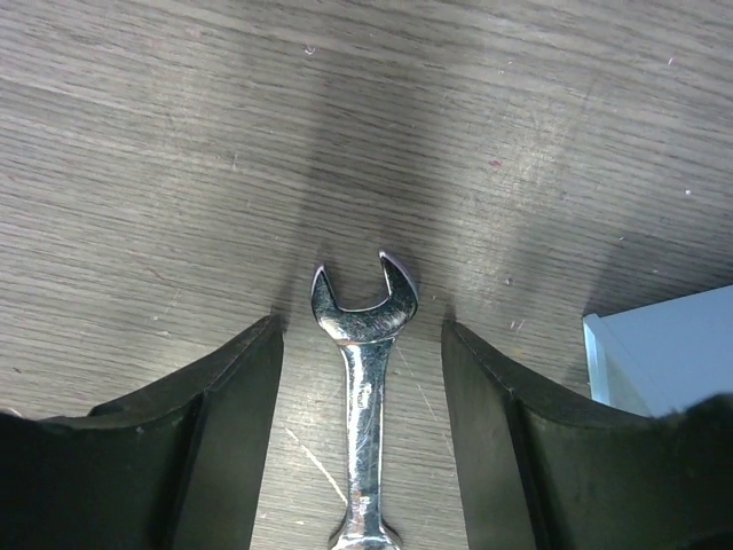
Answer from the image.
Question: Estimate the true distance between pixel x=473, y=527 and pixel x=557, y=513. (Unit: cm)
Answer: 4.6 cm

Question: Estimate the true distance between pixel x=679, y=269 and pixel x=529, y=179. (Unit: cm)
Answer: 6.0 cm

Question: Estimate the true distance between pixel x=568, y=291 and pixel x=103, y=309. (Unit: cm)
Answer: 15.3 cm

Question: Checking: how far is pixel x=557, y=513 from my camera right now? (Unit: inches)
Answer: 2.6 in

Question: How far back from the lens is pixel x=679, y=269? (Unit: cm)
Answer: 14.0 cm

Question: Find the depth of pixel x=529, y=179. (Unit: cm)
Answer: 12.6 cm

